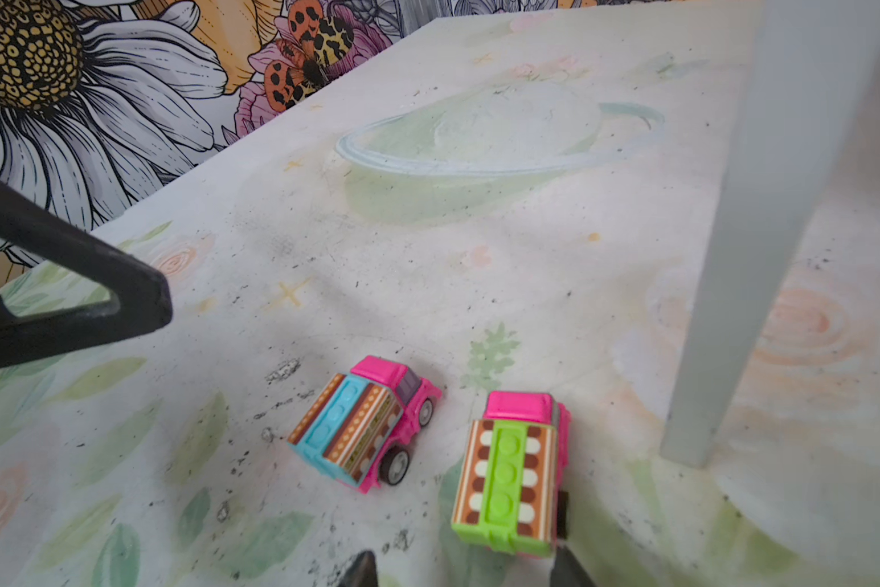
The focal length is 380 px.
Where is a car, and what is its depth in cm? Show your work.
Location: (373, 407)
Opposite edges: (322, 391), (407, 448)
Size in the image = √((407 - 322)² + (448 - 391)²) = 102 px
Real size ≈ 3.6 cm
Distance = focal length × real size / size in the image = 380 × 3.6 / 102 = 13.4 cm
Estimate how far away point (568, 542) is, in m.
0.117
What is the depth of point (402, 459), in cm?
14.1
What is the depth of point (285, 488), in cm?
15.3
